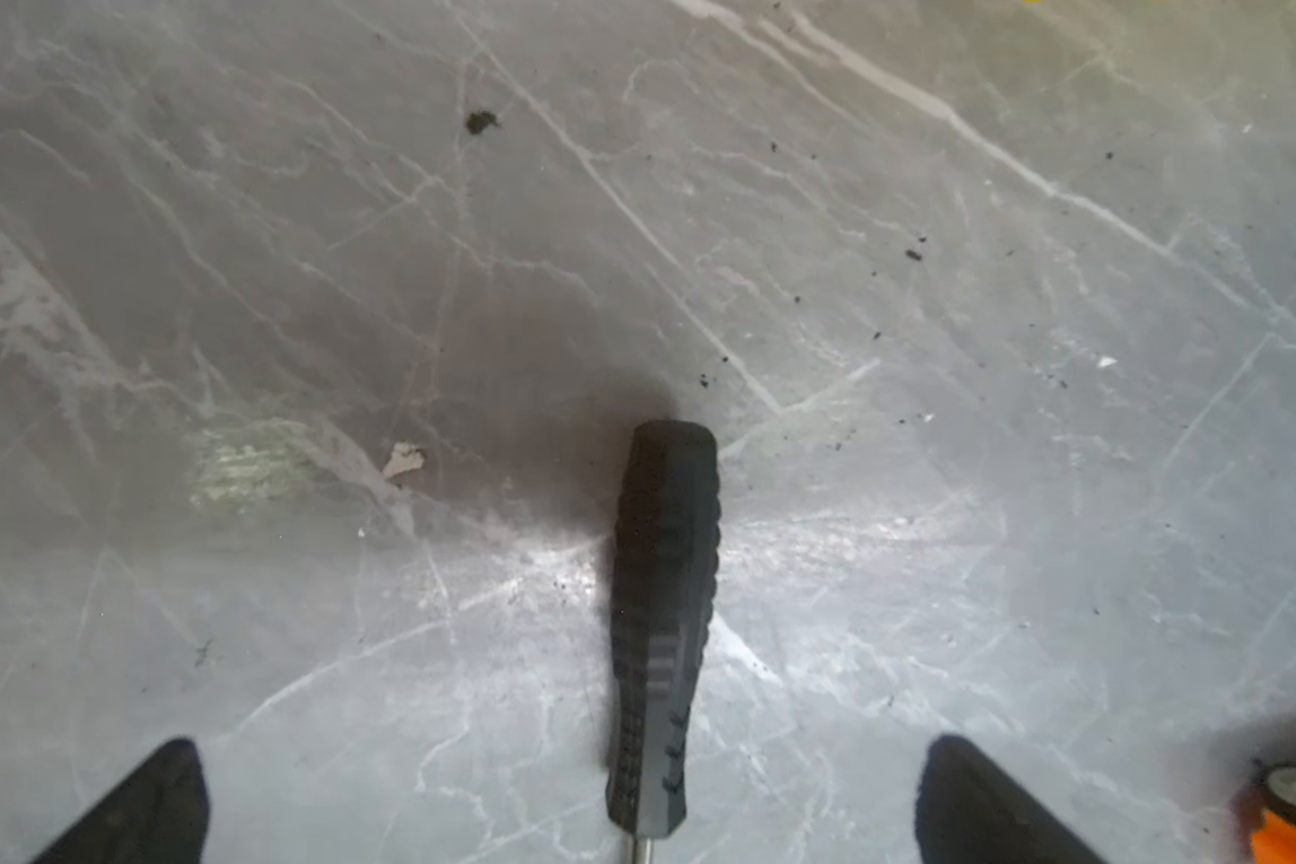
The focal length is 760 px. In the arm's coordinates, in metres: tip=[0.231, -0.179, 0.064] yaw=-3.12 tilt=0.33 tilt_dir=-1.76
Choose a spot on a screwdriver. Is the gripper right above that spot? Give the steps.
Screwdriver: pixel (666, 500)
Going straight down, the gripper lands at: (551, 589)
Error right in the image ≈ 0.018 m
Error up in the image ≈ 0.022 m
Image right, in the arm's axes = (cos(yaw), sin(yaw)) = (cos(-3.12), sin(-3.12)) = (-1.000, -0.022)
Image up, in the arm's axes = (-sin(yaw), cos(yaw)) = (0.022, -1.000)
Move = error right × image right + error up × image up = 0.018 × (-1.000, -0.022) + 0.022 × (0.022, -1.000) = (-0.018, -0.022) m
Target = tip + move = (0.231, -0.179) + (-0.018, -0.022) = (0.213, -0.201) m
Distance to move = √((-0.018)² + (-0.022)²) = 0.028 m
Lined up (within 0.02 m)? 0.028 ≥ 0.02, so no
